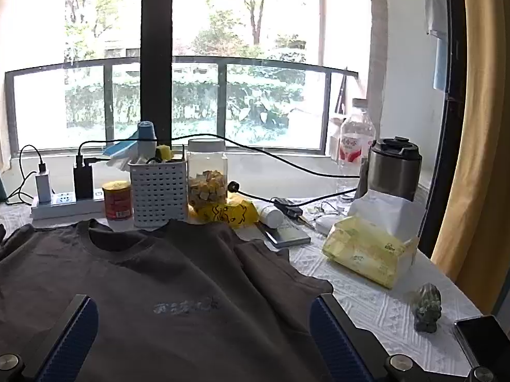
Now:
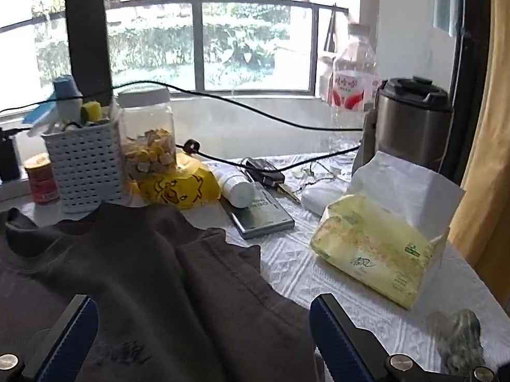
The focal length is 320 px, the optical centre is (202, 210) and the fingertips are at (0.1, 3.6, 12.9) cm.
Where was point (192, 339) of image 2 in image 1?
[251, 295]
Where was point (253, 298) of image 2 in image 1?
[287, 276]
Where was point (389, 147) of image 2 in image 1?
[376, 186]
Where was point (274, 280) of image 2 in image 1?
[299, 269]
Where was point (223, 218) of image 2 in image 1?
[260, 235]
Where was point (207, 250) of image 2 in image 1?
[255, 249]
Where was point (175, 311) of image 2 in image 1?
[238, 280]
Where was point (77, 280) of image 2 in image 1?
[163, 264]
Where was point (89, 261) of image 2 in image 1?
[172, 253]
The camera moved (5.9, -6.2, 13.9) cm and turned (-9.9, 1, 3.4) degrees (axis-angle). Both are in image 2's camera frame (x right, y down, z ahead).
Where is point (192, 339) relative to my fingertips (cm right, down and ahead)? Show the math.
In image 1: (251, 295)
Lens distortion: small
With the camera's turn undone = (251, 295) rotated by (9.9, -1, -3.4) degrees = (247, 235)
Disparity in y = 235 - 339 = -104 px
Pixels from centre = 235 - 210 = 25 px
Depth = (focal length × move down - pixels from centre × move ahead) / disparity = (320 × (-6.2) - 25 × 13.9) / (-104) = (-1984 - 347.5) / (-104) = -2331.5 / (-104) = 22.4 cm
Right of the camera ≈ -0.7 cm
Down from the camera ≈ 9.6 cm
From the fingertips = (right, down, depth) - fingertips = (-0.7, 9.6, 22.4) - (0.1, 3.6, 12.9) = (-0.8, 6.0, 9.5) cm
If I closed now, would that point be between the fingertips? no
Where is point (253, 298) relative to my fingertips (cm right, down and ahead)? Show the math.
In image 1: (287, 276)
Lens distortion: small
With the camera's turn undone = (287, 276) rotated by (9.9, -1, -3.4) degrees = (282, 215)
Disparity in y = 215 - 298 = -83 px
Pixels from centre = 215 - 210 = 5 px
Depth = (focal length × move down - pixels from centre × move ahead) / disparity = (320 × (-6.2) - 5 × 13.9) / (-83) = (-1984 - 69.5) / (-83) = -2053.5 / (-83) = 24.7 cm
Right of the camera ≈ 4.1 cm
Down from the camera ≈ 7.0 cm
From the fingertips = (right, down, depth) - fingertips = (4.1, 7.0, 24.7) - (0.1, 3.6, 12.9) = (4.0, 3.4, 11.8) cm
If I closed now, would that point be between the fingertips? no
